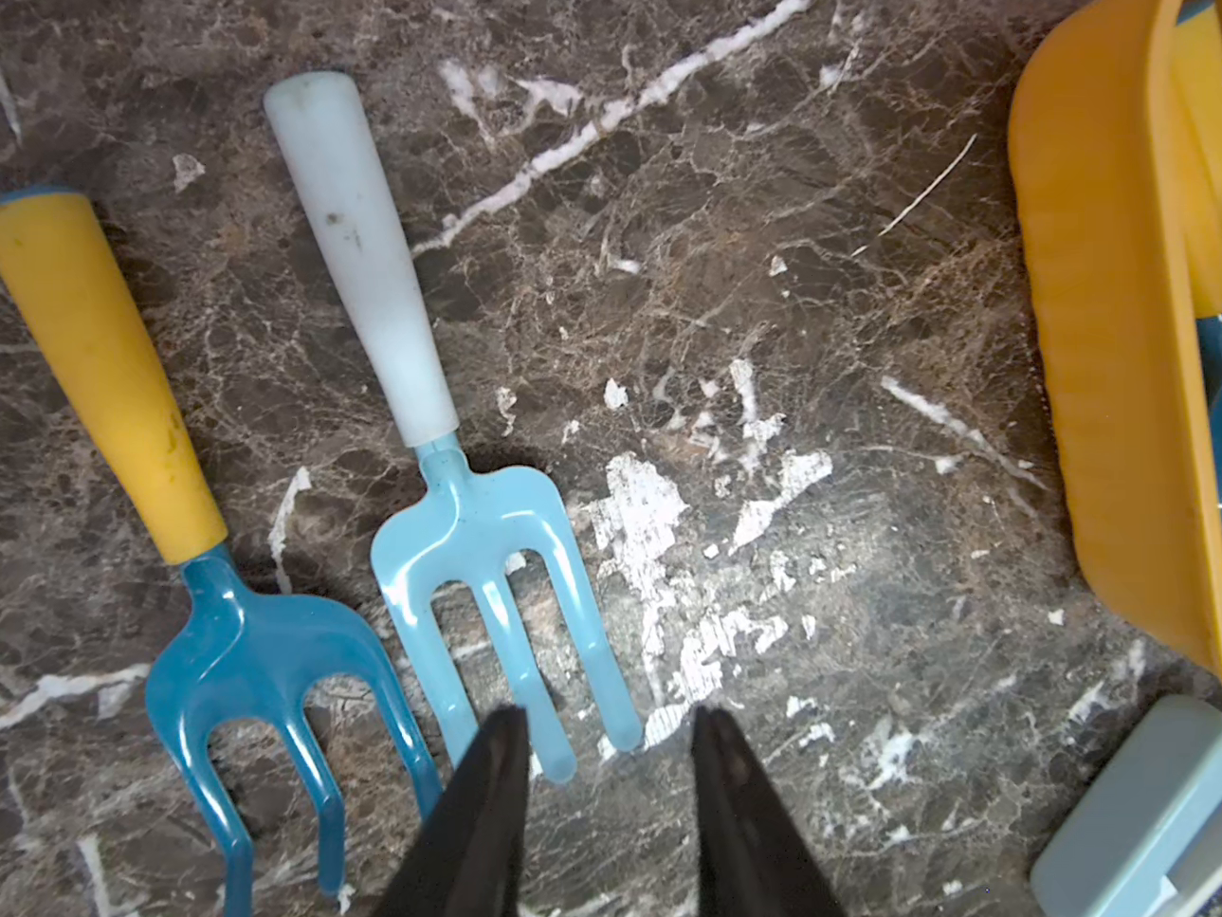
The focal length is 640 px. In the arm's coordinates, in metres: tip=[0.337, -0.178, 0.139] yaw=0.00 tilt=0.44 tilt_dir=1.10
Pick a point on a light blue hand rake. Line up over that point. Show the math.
Light blue hand rake: at (487, 517)
Spot straight below the gripper: (534, 517)
Offset right in the picture ≈ -0.015 m
Offset up in the picture ≈ 0.001 m
Picture right, in the arm's axes = (cos(yaw), sin(yaw)) = (cos(0.00), sin(0.00)) = (1.000, 0.000)
Picture up, in the arm's axes = (-sin(yaw), cos(yaw)) = (0.000, 1.000)
Move = offset right * picture right + offset up * picture up = -0.015 * (1.000, 0.000) + 0.001 * (0.000, 1.000) = (-0.015, 0.001) m
Goal = tip + move = (0.337, -0.178) + (-0.015, 0.001) = (0.322, -0.177) m
Length of the move = sqrt((-0.015)^2 + 0.001^2) = 0.015 m
Lined up before the move (within 0.02 m)? 0.015 < 0.02, so yes
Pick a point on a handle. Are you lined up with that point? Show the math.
Handle: at (317, 114)
Spot straight below the gripper: (534, 517)
Offset right in the picture ≈ -0.058 m
Offset up in the picture ≈ 0.112 m
Picture right, in the arm's axes = (cos(yaw), sin(yaw)) = (cos(0.00), sin(0.00)) = (1.000, 0.000)
Picture up, in the arm's axes = (-sin(yaw), cos(yaw)) = (0.000, 1.000)
Move = offset right * picture right + offset up * picture up = -0.058 * (1.000, 0.000) + 0.112 * (0.000, 1.000) = (-0.058, 0.112) m
Goal = tip + move = (0.337, -0.178) + (-0.058, 0.112) = (0.279, -0.066) m
Length of the move = sqrt((-0.058)^2 + 0.112^2) = 0.126 m
Lined up (within 0.02 m)? 0.126 >= 0.02, so no
